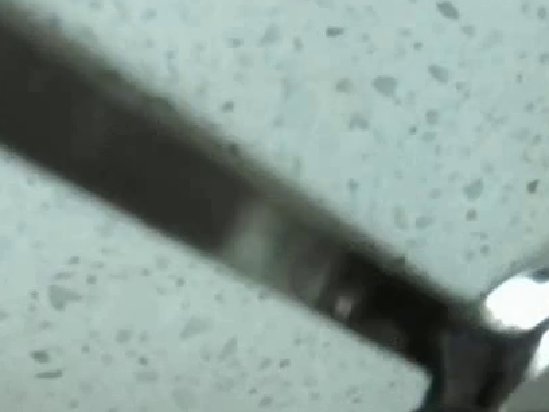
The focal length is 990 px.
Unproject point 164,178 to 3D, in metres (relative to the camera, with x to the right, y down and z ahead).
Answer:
(-0.016, -0.004, 0.157)

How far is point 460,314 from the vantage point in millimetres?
187

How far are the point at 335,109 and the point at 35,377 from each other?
6.2 centimetres

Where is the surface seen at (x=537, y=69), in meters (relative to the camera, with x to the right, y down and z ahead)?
(0.046, -0.025, 0.171)

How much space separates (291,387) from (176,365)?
2.2 centimetres

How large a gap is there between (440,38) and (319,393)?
0.068 metres

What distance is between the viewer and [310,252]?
17.0 cm

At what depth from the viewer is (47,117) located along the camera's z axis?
0.147 metres

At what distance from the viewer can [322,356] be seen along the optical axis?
0.180 m

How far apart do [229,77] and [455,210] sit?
49 mm

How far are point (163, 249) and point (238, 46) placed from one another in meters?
0.034

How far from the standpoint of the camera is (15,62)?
14.3cm

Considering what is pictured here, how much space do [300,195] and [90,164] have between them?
0.033 metres

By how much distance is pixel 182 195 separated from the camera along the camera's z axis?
0.521 feet

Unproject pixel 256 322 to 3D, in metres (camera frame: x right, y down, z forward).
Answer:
(-0.003, 0.020, 0.172)

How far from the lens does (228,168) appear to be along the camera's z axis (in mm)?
159

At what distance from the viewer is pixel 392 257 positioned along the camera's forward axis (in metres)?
0.177

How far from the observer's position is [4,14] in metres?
0.140
